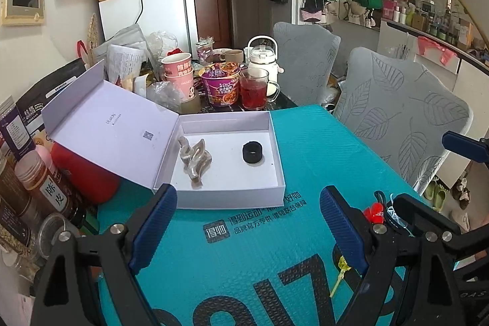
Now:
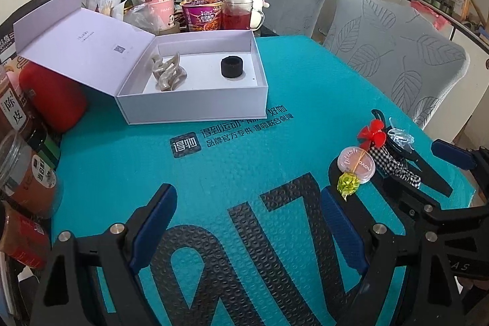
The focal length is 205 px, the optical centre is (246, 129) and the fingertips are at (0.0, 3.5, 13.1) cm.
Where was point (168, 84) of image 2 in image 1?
[196, 172]
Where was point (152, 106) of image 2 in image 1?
[185, 198]
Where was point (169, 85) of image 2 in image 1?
[197, 173]
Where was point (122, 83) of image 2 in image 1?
[156, 175]
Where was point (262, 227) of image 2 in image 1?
[278, 296]
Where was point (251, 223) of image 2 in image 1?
[270, 294]
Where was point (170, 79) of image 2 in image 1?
[197, 167]
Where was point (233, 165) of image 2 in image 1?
[257, 250]
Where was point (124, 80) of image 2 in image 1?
[157, 171]
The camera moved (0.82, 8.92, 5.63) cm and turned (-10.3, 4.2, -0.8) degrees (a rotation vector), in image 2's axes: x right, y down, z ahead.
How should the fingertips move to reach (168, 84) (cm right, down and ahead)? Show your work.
Match in image 1: (196, 172)
Lens distortion: too large to triangulate
Depth by eye ≈ 31.7 cm
Right of the camera ≈ -13.0 cm
Down from the camera ≈ -7.5 cm
From the fingertips = (right, down, depth) − fingertips = (-13.0, -7.5, 31.7) − (0.0, 3.5, 13.1) = (-13.0, -11.0, 18.6) cm
Would the fingertips close on that exact spot? no
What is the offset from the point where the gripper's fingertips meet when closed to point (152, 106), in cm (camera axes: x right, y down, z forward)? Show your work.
Match in image 1: (185, 198)
Lens distortion: too large to triangulate
Depth by eye ≈ 27.0 cm
Right of the camera ≈ -13.5 cm
Down from the camera ≈ -3.3 cm
From the fingertips = (right, down, depth) − fingertips = (-13.5, -3.3, 27.0) − (0.0, 3.5, 13.1) = (-13.5, -6.8, 13.9) cm
Would the fingertips close on that exact spot? no
